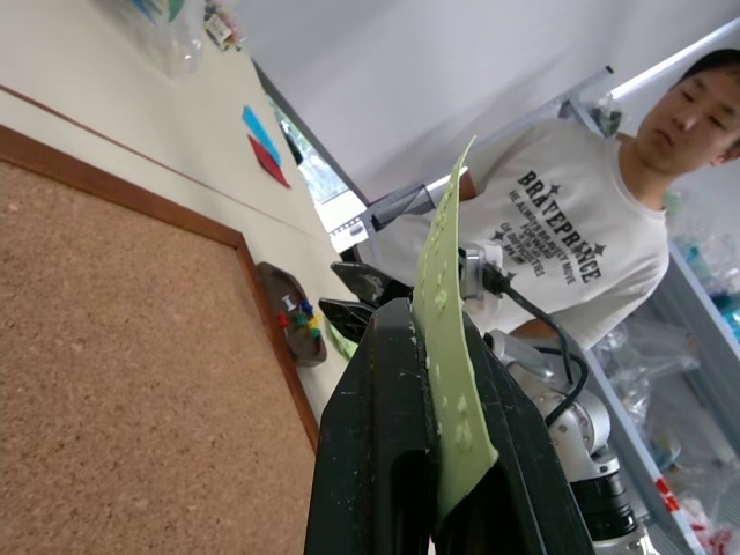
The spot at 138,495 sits 16.4 centimeters from the camera.
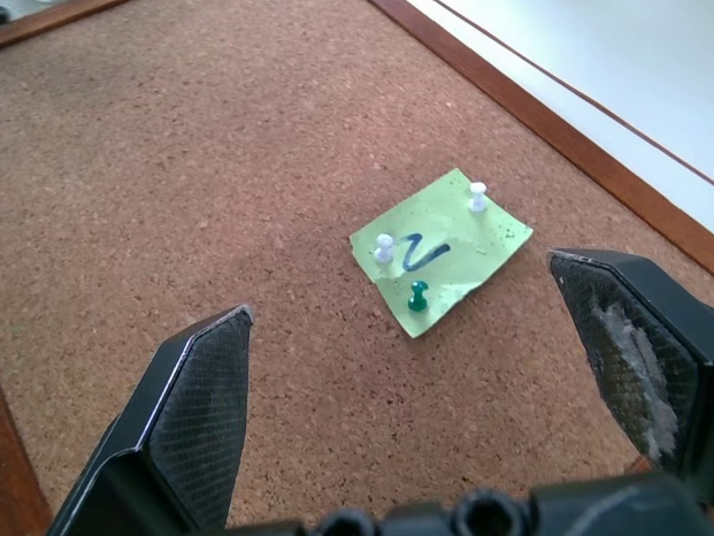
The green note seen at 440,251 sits 20.7 centimeters from the camera.
